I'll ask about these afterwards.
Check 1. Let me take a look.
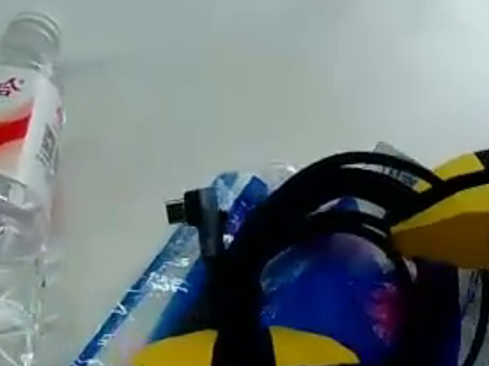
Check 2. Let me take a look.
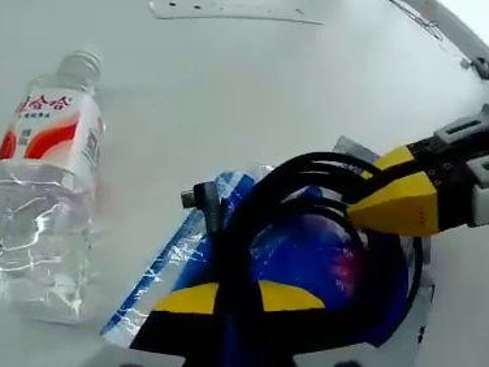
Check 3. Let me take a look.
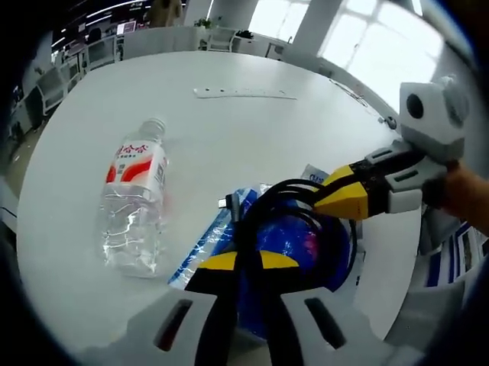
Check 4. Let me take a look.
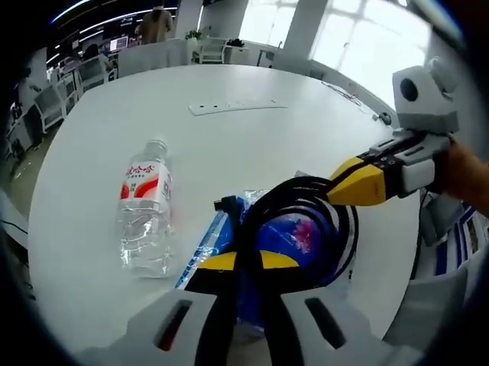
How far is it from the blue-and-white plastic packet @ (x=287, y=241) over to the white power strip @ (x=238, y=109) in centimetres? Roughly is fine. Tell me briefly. Straight line: 34 centimeters.
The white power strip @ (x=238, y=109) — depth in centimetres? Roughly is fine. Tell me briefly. Somewhere near 37 centimeters.
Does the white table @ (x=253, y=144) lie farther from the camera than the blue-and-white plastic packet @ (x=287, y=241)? yes
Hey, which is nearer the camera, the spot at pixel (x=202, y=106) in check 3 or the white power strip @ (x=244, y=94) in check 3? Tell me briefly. The spot at pixel (x=202, y=106) in check 3 is nearer the lens.
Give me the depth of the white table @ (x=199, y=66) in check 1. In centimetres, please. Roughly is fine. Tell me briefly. 23 centimeters, roughly.
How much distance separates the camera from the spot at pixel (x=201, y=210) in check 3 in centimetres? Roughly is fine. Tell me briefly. Depth: 16 centimeters.
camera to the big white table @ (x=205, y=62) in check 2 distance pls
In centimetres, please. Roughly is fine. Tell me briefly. Its depth is about 24 centimeters.
